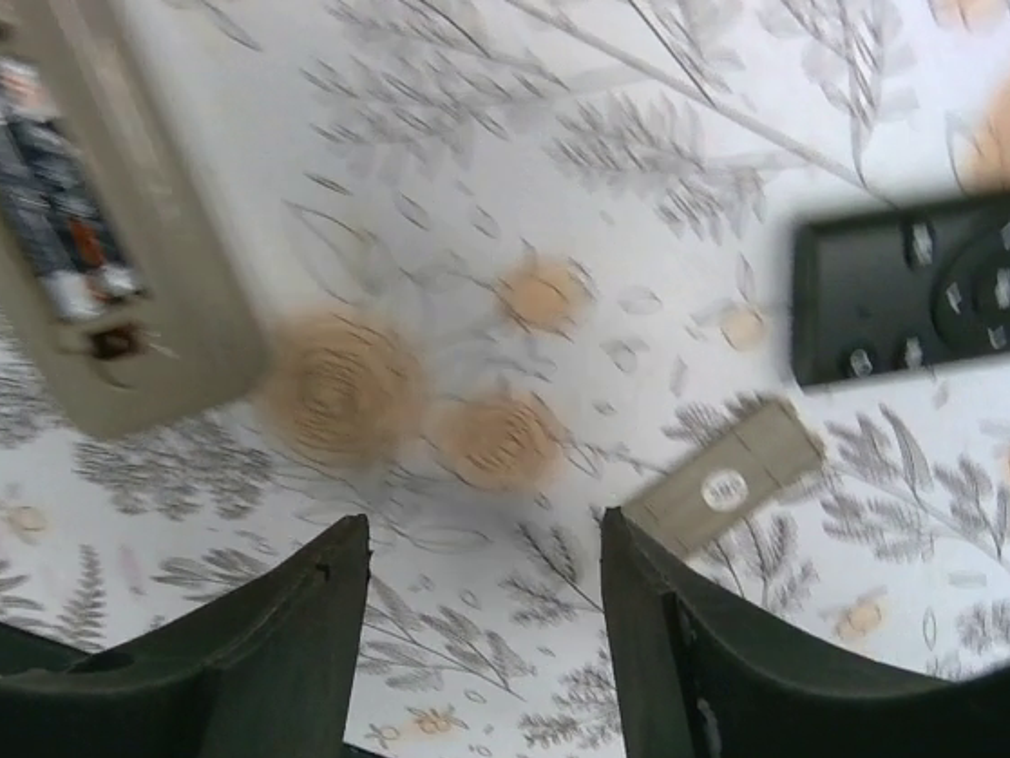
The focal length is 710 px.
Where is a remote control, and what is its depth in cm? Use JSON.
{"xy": [931, 284], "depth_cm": 14.9}
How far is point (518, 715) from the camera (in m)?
0.218
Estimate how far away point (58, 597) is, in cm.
19.6
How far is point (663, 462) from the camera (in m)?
0.181
